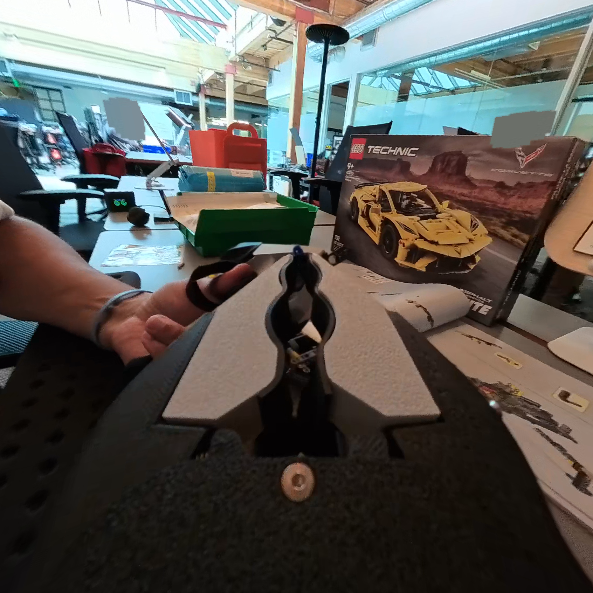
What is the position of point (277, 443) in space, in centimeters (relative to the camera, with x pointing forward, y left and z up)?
(23.2, 1.4, -11.7)

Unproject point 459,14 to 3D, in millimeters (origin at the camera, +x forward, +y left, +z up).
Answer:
(3446, -2100, 3635)

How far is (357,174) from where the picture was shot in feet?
1.924

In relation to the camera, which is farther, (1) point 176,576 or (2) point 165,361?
(2) point 165,361

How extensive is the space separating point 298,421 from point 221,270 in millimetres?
146

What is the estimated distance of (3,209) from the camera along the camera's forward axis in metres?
0.310

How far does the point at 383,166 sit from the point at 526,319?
0.366 m

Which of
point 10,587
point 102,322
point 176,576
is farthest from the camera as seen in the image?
point 102,322

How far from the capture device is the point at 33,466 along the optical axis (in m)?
0.185

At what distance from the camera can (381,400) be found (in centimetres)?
6.8

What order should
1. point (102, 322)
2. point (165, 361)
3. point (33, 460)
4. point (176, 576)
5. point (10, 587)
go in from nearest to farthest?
point (176, 576)
point (165, 361)
point (10, 587)
point (33, 460)
point (102, 322)

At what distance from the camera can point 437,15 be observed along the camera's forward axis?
3.666 meters

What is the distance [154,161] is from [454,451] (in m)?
3.106

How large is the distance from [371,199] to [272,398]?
22.40 inches

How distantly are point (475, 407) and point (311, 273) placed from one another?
0.079 metres

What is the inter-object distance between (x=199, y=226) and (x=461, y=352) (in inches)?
19.02

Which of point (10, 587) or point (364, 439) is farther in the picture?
point (10, 587)

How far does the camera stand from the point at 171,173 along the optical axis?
96.28 inches

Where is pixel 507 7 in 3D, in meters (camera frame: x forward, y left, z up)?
(3.027, -2.402, 3.296)

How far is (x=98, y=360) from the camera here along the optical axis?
0.272 meters

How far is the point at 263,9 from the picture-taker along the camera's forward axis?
4084 mm

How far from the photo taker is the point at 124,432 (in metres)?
0.063

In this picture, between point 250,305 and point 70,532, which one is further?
point 250,305
